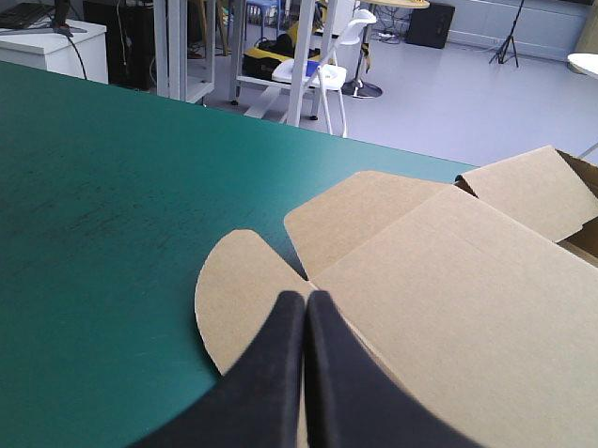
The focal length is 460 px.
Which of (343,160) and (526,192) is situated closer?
(526,192)

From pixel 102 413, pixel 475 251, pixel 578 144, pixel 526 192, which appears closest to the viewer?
pixel 102 413

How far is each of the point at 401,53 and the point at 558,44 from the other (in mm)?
1859

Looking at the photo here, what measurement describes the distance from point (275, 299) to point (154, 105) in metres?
0.514

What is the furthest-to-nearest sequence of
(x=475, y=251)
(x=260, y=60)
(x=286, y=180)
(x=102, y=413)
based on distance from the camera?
(x=260, y=60)
(x=286, y=180)
(x=475, y=251)
(x=102, y=413)

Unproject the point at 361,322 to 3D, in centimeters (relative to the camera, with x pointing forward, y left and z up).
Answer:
(37.2, -4.9, -7.8)

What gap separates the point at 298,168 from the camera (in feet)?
2.150

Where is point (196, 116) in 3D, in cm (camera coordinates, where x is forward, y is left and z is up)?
(76.2, 17.0, 17.8)

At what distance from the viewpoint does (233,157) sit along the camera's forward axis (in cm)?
65.8

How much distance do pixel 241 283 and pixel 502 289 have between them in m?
0.215

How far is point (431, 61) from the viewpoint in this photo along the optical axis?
16.302ft

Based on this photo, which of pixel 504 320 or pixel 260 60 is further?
pixel 260 60

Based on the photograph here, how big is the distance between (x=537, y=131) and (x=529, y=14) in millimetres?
2470

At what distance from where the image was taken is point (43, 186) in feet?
1.734

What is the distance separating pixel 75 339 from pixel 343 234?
241 millimetres

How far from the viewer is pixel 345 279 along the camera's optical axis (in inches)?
15.83

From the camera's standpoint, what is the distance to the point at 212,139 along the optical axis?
699 mm

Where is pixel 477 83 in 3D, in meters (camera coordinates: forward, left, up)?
(4.457, -1.721, 1.365)

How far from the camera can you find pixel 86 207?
0.508 meters

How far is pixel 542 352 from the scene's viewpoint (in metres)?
0.336

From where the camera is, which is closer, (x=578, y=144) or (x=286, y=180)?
(x=286, y=180)

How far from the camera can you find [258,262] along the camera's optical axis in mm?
422

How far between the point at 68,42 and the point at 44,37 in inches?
4.04
